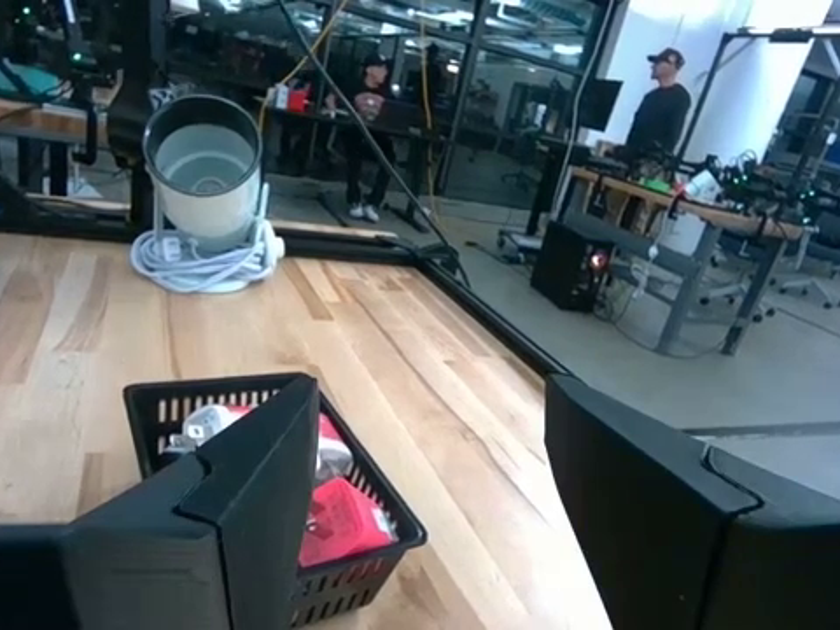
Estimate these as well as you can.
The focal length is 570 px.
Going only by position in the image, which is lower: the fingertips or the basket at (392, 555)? the basket at (392, 555)
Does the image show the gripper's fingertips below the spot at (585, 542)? no
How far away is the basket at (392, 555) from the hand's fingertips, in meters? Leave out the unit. 0.176
